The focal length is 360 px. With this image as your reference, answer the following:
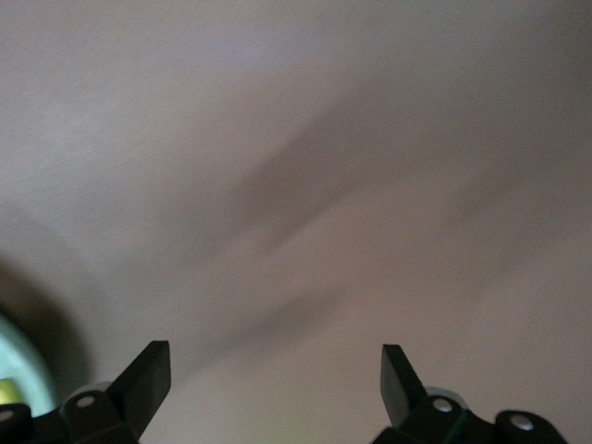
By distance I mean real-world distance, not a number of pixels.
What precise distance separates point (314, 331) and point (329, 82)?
0.527 ft

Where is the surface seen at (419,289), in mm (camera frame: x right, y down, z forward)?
(81, 43, 242)

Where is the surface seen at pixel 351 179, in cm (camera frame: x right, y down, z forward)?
(3.0, -2.6, 20.4)

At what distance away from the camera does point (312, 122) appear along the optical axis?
18.8 cm

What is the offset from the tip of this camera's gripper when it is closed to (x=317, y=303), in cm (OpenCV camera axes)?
(2.3, -1.0, 7.4)

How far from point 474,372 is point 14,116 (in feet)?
1.129

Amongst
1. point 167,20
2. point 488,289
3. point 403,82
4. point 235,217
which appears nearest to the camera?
point 167,20

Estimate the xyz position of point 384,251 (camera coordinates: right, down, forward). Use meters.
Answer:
(0.054, 0.016, 0.226)

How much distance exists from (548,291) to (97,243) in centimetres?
30.1

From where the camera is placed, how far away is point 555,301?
0.851 feet

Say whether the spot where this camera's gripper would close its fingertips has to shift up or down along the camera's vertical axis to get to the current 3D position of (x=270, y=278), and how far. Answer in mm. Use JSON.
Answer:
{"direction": "up", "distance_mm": 29}

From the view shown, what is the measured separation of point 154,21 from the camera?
0.162 meters

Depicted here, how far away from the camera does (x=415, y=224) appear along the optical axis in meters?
0.220

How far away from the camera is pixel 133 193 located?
0.638ft

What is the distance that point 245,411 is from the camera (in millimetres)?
276

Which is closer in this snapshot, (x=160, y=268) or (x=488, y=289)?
(x=160, y=268)

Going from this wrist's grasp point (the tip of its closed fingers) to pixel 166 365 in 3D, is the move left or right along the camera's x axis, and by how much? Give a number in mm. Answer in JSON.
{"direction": "left", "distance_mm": 44}

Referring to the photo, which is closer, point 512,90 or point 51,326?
point 512,90

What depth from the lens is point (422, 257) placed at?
0.759 ft

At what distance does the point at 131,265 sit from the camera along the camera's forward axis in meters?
0.213

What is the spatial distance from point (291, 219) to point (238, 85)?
0.078 metres

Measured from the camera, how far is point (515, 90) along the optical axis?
0.192m

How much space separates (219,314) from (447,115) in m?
0.182

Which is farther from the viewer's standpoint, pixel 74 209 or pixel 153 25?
pixel 74 209

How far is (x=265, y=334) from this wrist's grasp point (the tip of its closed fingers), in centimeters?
8.3

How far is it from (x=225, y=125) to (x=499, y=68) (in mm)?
147

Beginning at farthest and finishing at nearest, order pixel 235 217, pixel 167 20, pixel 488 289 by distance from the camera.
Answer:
pixel 488 289 > pixel 235 217 > pixel 167 20
